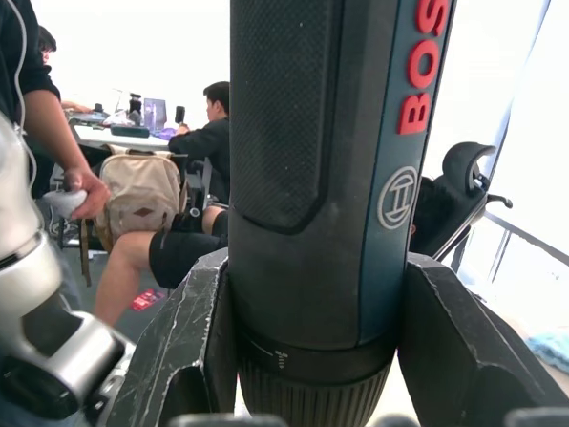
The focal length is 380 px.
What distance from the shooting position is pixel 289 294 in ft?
0.223

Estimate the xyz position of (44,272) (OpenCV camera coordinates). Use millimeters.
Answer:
(-184, 46, 288)

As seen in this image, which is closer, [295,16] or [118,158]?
[295,16]

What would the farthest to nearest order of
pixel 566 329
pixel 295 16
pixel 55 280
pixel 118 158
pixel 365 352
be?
pixel 118 158 > pixel 566 329 > pixel 55 280 > pixel 365 352 > pixel 295 16

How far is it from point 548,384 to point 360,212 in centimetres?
3.7

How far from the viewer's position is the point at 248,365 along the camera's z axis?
0.082m

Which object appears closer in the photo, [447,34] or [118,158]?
[447,34]

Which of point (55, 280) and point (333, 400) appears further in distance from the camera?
point (55, 280)

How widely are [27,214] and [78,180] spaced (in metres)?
0.511

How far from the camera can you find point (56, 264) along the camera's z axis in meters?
0.302

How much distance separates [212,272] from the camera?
0.079m

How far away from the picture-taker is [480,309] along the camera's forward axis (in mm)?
65

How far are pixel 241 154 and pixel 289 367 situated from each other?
4.3 centimetres

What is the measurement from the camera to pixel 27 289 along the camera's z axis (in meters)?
0.277

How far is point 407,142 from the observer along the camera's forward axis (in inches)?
2.40

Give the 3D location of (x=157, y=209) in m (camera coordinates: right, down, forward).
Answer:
(-0.426, -0.013, 1.265)

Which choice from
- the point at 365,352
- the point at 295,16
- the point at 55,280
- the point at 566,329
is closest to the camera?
the point at 295,16

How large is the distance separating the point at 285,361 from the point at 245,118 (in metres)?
0.047

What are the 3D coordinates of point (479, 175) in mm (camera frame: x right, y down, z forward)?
(593, -116, 1132)

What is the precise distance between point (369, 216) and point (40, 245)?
30.3 centimetres

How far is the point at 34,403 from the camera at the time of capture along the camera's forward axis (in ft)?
0.891

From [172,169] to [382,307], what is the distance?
1.283 m

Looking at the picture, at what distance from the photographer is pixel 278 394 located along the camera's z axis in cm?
8.0
